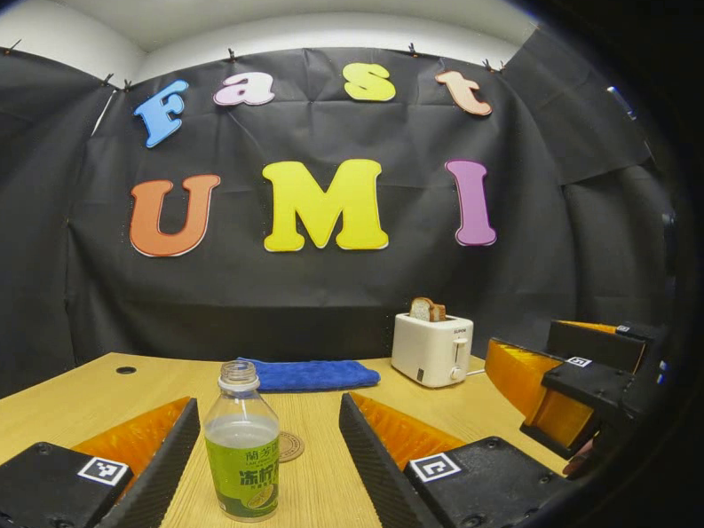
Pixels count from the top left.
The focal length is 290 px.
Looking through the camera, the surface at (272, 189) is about 75.4cm away.
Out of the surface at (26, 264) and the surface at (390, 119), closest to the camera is the surface at (26, 264).
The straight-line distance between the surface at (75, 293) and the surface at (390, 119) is 125.0cm.
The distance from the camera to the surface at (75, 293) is 56.2cm.
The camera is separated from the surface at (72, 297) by 55.6cm.
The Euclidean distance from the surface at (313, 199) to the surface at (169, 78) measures 97.7cm.
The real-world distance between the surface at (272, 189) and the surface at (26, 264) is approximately 81.7cm.
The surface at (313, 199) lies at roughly 76.8cm from the camera.
